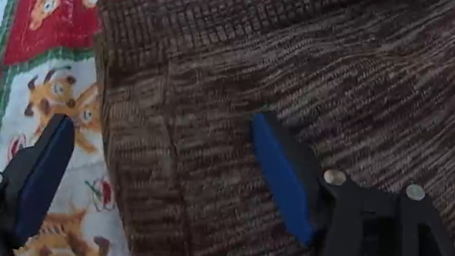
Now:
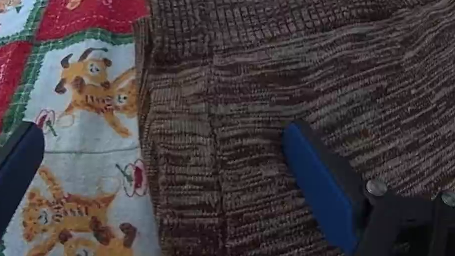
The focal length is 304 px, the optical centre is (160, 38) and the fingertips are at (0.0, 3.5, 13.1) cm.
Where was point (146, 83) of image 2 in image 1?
[107, 97]
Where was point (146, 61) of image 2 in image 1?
[105, 75]
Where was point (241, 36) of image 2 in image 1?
[195, 40]
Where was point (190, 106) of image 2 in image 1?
[148, 119]
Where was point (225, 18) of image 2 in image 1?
[178, 22]
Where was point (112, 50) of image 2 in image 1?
[75, 66]
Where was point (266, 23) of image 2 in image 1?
[221, 23]
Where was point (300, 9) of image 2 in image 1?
[255, 5]
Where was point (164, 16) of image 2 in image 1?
[116, 27]
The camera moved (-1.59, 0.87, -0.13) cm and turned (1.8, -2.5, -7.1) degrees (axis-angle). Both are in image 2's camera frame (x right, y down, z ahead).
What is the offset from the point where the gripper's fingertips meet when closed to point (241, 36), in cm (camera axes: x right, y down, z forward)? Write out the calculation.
In image 1: (195, 40)
Lens distortion: small
With the camera's turn undone = (195, 40) rotated by (-1.8, 2.5, 7.1) degrees = (207, 55)
Parallax in x = 207 - 241 = -34 px
Pixels from centre = 207 - 160 = 47 px
Depth = (focal length * move right - pixels from centre * move ahead) / parallax = (304 * (-1.59) - 47 * (-0.13)) / (-34) = (-483.36 - (-6.11)) / (-34) = -477.25 / (-34) = 14.0 cm
Right of the camera = (x - centre x) * depth / focal length = (241 - 160) * 14.0 / 304 = 3.7 cm
Down from the camera = (y - centre y) * depth / focal length = (36 - 38) * 14.0 / 304 = -0.1 cm
Offset = (right, down, depth) - fingertips = (3.7, -0.1, 14.0) - (0.0, 3.5, 13.1) = (3.7, -3.6, 0.9) cm
If I closed now, would that point be between the fingertips? no
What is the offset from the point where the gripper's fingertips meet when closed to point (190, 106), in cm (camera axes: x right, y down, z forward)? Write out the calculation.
In image 1: (148, 119)
Lens distortion: small
With the camera's turn undone = (148, 119) rotated by (-1.8, 2.5, 7.1) degrees = (151, 128)
Parallax in x = 151 - 190 = -39 px
Pixels from centre = 151 - 160 = -9 px
Depth = (focal length * move right - pixels from centre * move ahead) / parallax = (304 * (-1.59) - (-9) * (-0.13)) / (-39) = (-483.36 - 1.17) / (-39) = -484.53 / (-39) = 12.4 cm
Right of the camera = (x - centre x) * depth / focal length = (190 - 160) * 12.4 / 304 = 1.2 cm
Down from the camera = (y - centre y) * depth / focal length = (106 - 38) * 12.4 / 304 = 2.8 cm
Offset = (right, down, depth) - fingertips = (1.2, 2.8, 12.4) - (0.0, 3.5, 13.1) = (1.2, -0.7, -0.7) cm
If I closed now, would that point be between the fingertips? yes
